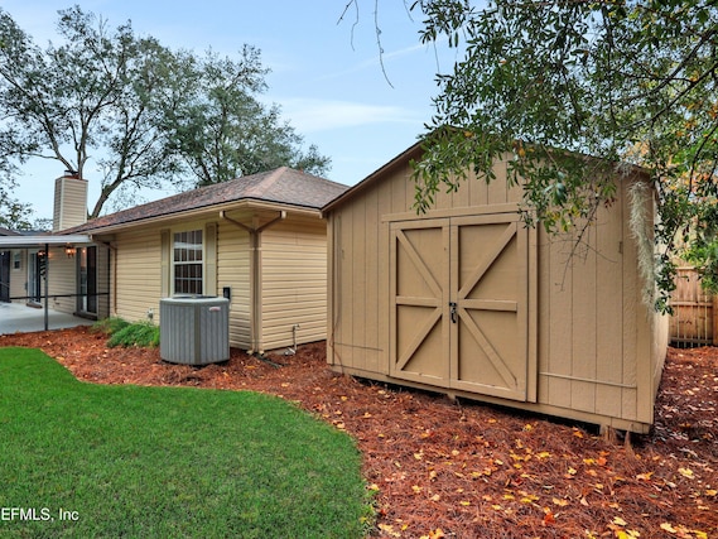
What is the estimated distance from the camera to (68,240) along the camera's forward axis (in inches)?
400

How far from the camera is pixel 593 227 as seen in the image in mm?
3947

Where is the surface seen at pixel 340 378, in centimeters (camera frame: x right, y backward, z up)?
(-27, -581, -151)

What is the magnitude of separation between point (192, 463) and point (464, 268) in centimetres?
326

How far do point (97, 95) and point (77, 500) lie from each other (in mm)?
21787

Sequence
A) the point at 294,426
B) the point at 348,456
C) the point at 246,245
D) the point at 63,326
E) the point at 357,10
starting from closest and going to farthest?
the point at 357,10, the point at 348,456, the point at 294,426, the point at 246,245, the point at 63,326

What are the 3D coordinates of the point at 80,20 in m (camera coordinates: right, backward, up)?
(-12.67, -18.42, 11.28)

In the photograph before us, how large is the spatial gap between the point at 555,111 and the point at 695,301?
779 centimetres

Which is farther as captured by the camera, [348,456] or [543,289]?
[543,289]

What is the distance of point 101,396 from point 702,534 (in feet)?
18.0

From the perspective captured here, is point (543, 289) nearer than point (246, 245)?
Yes

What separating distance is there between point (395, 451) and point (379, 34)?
3.23 meters

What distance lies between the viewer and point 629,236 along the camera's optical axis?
3.75 m

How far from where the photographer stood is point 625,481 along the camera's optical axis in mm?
3159

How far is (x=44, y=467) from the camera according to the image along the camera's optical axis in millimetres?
2990

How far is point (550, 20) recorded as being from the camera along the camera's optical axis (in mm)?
2580

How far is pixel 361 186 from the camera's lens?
18.0ft

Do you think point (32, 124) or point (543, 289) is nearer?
point (543, 289)

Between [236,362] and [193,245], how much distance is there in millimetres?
2937

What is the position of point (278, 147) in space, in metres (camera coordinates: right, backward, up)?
(-4.03, -20.53, 6.08)

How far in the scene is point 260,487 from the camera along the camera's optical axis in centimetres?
284

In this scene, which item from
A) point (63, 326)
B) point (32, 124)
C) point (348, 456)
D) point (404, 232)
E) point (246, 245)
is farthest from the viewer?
point (32, 124)

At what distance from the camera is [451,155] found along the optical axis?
290 cm
